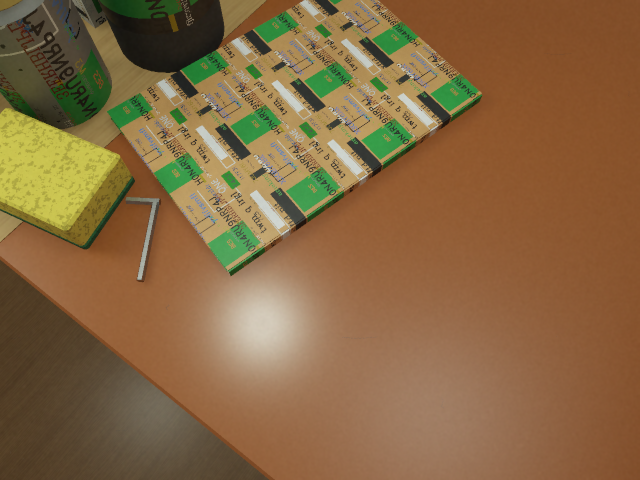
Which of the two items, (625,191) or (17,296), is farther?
(17,296)

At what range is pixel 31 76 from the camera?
1.100ft

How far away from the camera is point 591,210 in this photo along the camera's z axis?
373 millimetres

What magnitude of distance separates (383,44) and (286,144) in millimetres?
122

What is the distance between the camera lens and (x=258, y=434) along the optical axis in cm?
31.0

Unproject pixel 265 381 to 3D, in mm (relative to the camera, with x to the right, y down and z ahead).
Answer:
(-34, 88, 322)

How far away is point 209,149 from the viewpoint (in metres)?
0.376

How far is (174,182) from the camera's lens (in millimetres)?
365

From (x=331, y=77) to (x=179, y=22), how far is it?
4.65 inches

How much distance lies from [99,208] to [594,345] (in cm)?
33.6

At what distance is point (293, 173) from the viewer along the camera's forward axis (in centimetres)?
36.9

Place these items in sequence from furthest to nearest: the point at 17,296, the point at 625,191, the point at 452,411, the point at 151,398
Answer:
the point at 17,296
the point at 151,398
the point at 625,191
the point at 452,411

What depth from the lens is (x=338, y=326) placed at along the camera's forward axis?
13.25 inches

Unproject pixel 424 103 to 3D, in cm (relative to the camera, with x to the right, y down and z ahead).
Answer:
(7.9, -10.4, 39.5)

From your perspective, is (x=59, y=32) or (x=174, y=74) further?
(x=174, y=74)

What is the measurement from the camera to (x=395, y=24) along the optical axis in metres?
0.427

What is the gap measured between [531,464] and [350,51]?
319mm
